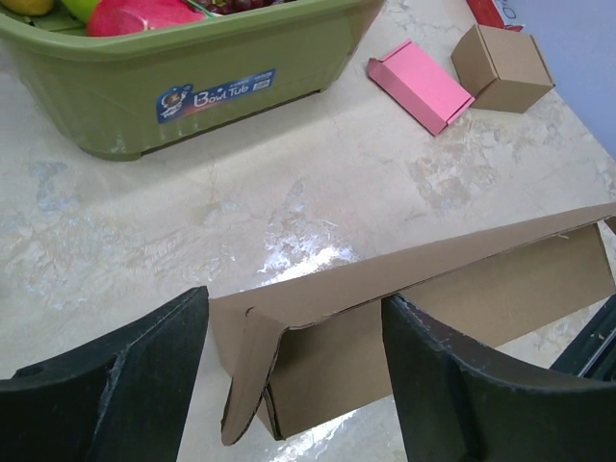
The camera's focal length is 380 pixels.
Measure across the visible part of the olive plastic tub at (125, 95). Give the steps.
True span ≈ 30.8 cm
Edges: (27, 86), (337, 76)
Apparent span = √((337 - 27)² + (86 - 76)²) = 310 px
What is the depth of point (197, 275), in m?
0.355
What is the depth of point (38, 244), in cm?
32.4
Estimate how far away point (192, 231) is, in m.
0.369
